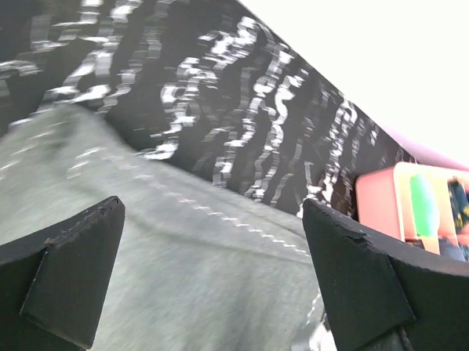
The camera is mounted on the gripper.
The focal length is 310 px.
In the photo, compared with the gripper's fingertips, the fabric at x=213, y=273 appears lower.
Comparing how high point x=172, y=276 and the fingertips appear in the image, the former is lower.
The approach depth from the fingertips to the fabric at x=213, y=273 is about 0.074 m.
